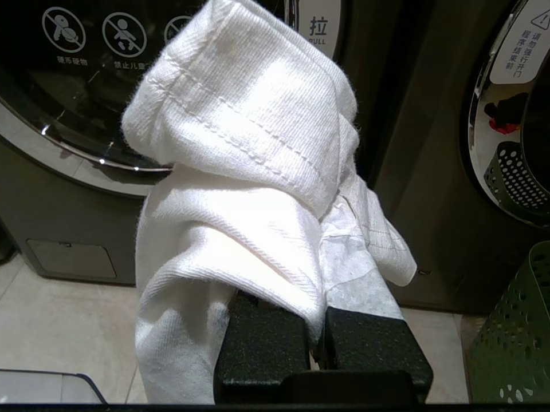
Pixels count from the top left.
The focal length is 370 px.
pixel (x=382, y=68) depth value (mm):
508
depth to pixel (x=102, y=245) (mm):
720
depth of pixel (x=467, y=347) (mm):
786
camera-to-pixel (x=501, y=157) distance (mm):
532
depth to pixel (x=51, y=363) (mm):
707
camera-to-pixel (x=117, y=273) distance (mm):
783
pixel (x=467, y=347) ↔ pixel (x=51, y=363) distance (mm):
841
